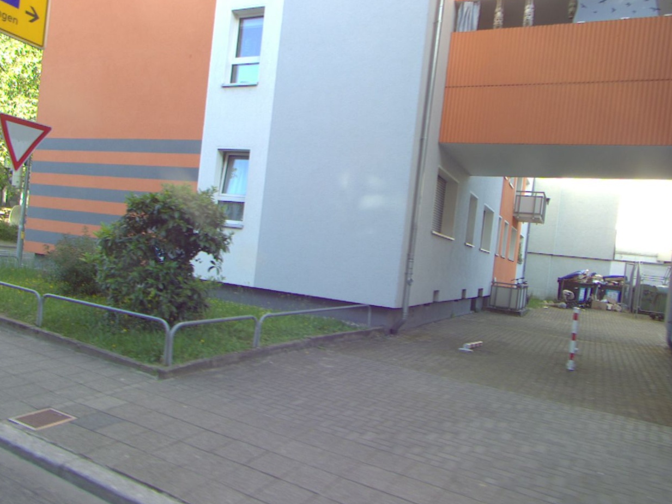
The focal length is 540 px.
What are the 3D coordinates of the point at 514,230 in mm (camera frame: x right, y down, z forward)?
(8223, -925, 25309)

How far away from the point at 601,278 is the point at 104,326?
26.2 metres

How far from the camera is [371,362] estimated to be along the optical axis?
7122 mm

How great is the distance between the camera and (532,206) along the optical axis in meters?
22.9

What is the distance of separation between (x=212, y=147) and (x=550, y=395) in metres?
7.93

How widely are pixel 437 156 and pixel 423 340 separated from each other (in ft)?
12.0

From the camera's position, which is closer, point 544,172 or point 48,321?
point 48,321

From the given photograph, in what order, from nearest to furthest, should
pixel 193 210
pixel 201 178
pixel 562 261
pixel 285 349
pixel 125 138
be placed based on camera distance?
1. pixel 193 210
2. pixel 285 349
3. pixel 201 178
4. pixel 125 138
5. pixel 562 261

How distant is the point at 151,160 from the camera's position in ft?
39.0

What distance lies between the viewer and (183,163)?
11.5 m

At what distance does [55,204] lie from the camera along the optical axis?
13.1 m

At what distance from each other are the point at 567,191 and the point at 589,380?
24455 mm

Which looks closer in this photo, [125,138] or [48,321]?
[48,321]

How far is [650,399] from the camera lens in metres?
6.97

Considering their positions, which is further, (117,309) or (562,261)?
(562,261)

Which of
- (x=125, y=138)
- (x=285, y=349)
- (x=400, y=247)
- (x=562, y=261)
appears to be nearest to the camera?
(x=285, y=349)

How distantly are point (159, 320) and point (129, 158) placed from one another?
7.63m

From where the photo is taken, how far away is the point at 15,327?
663 centimetres

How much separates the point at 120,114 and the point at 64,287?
17.6 feet

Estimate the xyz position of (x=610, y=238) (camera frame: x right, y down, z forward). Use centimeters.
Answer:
(1440, -64, 2895)

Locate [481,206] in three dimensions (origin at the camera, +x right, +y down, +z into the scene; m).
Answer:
(4.26, -1.29, 16.06)

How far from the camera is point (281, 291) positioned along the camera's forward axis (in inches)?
409

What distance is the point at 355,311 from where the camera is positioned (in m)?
9.89
